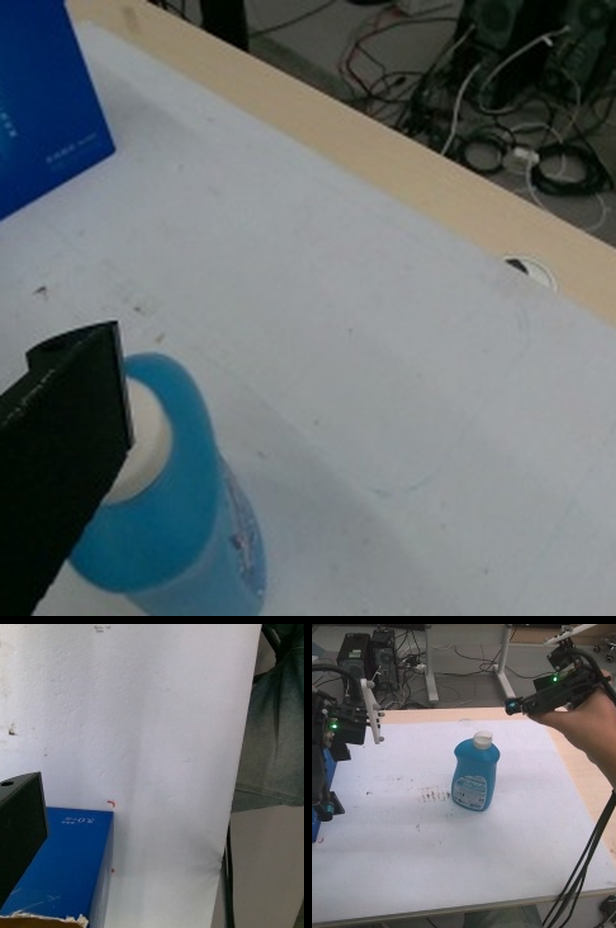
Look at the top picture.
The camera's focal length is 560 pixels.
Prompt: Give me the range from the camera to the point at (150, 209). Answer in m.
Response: 0.462

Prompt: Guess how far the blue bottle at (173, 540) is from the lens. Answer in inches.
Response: 6.5

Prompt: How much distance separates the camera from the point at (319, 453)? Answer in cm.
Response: 34.0

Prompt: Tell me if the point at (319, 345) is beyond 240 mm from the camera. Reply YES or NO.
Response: YES

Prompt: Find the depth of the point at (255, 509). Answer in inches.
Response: 12.7

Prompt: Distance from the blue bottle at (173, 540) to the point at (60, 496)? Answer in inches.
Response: 3.8

